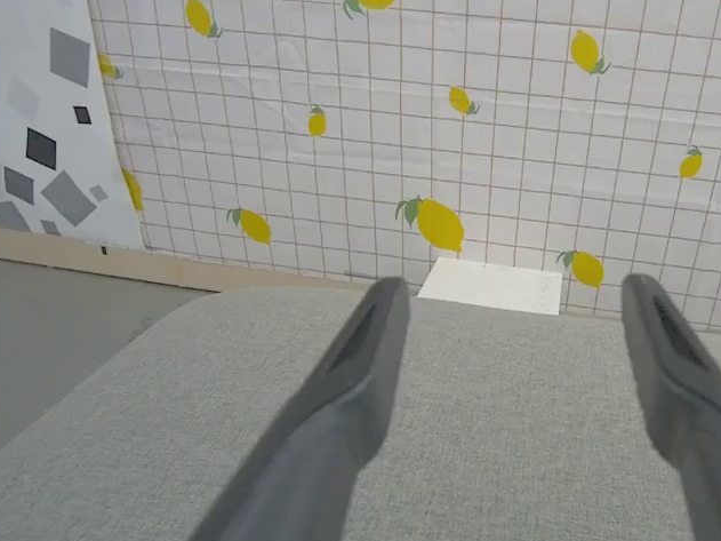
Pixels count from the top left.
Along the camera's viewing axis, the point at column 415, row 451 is 11.9 in out.
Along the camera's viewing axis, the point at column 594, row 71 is 29.5 in out.
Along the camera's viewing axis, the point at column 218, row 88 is 38.7 in out.
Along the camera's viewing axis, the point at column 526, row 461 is 11.2 in out.
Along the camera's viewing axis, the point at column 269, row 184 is 40.8 in out.
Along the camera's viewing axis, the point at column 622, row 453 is 11.0 in out.
